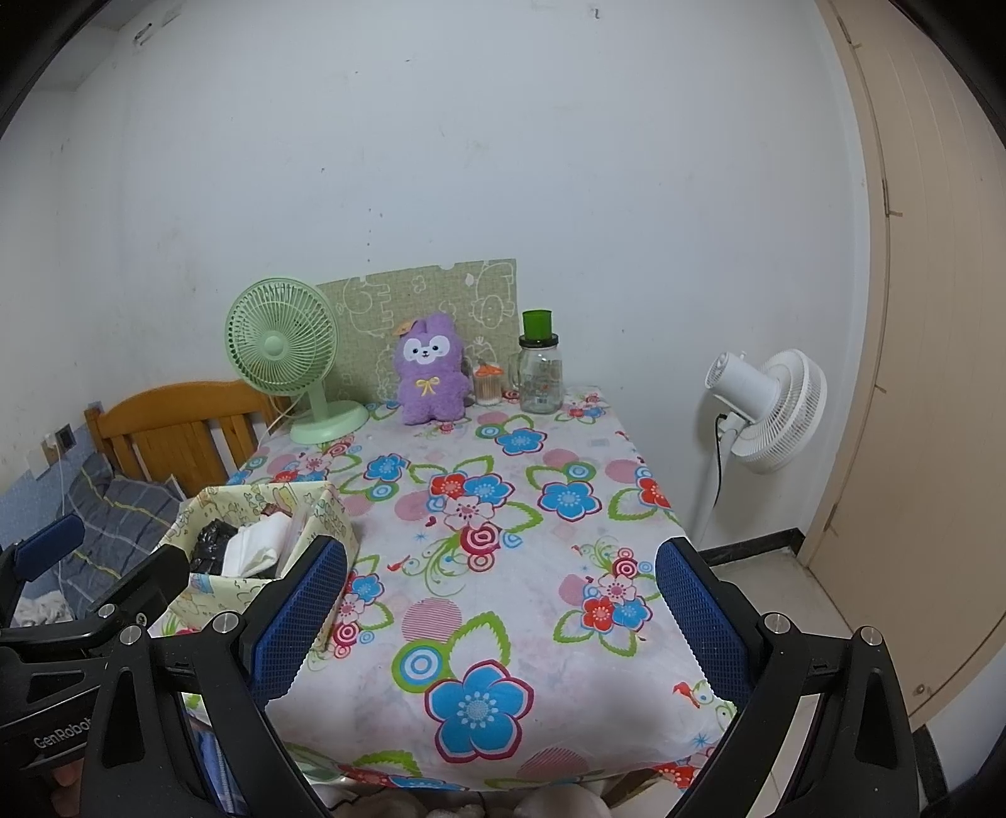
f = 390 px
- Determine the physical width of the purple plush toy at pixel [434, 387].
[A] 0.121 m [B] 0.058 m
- A
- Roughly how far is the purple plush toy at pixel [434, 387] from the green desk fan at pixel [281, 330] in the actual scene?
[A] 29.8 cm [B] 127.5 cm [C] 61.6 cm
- A
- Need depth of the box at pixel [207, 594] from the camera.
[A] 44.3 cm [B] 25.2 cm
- B
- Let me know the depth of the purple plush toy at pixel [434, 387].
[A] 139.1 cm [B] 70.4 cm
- B
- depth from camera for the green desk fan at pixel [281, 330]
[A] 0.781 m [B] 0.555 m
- B
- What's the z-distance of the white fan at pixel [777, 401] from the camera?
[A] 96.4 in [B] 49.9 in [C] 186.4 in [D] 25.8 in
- D
